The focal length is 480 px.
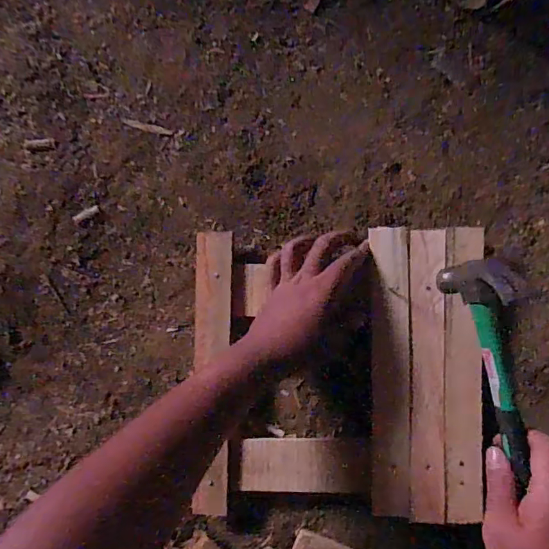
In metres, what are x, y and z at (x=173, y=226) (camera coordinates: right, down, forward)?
(-0.107, -0.047, 0.538)

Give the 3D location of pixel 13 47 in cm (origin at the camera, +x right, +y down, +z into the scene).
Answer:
(-27.8, -23.5, 57.2)

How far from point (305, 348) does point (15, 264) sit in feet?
1.069

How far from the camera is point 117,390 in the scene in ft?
1.714

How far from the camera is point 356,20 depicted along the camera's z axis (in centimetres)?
52.9

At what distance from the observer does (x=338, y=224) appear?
520mm

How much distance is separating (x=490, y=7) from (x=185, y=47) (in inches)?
12.16

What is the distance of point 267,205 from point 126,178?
155 millimetres

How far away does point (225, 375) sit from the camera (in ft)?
1.618

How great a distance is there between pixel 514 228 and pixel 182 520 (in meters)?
0.462

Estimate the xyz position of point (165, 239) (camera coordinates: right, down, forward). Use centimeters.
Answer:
(-11.6, -3.3, 54.1)

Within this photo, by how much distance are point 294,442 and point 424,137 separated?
345 mm

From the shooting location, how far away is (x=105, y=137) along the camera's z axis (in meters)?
0.556

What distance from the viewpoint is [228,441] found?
19.15 inches

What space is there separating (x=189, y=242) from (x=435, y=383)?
296mm

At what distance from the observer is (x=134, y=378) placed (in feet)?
1.726

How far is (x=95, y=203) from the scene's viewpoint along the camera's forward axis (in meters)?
0.545

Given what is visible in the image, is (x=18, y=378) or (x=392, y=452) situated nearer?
(x=392, y=452)

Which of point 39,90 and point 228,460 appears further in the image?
point 39,90

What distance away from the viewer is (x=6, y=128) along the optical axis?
0.560 m

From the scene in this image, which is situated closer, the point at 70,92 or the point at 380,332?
the point at 380,332
